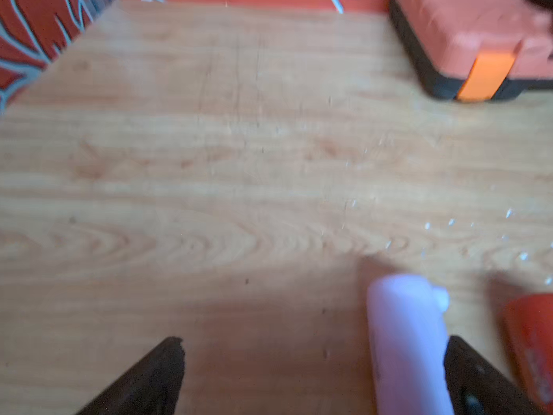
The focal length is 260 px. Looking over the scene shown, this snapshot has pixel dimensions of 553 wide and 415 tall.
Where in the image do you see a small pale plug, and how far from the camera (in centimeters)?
[440, 298], 12.7 centimeters

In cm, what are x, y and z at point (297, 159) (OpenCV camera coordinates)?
(1.9, -3.7, 21.7)

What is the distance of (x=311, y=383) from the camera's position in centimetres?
13.7

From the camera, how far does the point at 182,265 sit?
178 mm

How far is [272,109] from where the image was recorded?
0.832ft

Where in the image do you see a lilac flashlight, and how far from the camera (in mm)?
[408, 351], 115 mm

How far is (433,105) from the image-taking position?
239 mm

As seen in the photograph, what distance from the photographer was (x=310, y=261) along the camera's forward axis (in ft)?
0.56

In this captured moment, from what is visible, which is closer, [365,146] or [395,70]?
[365,146]

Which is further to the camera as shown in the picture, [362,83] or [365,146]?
[362,83]

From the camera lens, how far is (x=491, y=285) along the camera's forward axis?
0.493 ft

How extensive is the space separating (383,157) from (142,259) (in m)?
0.19

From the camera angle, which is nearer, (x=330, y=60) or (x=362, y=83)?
(x=362, y=83)

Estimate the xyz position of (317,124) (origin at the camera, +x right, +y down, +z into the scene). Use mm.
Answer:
(39, -72, 238)

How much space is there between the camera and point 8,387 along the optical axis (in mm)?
153

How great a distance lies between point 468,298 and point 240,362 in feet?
0.45

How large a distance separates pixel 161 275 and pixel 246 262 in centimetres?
5.2

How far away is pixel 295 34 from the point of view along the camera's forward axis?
0.33 metres

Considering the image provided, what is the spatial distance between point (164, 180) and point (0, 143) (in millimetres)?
152
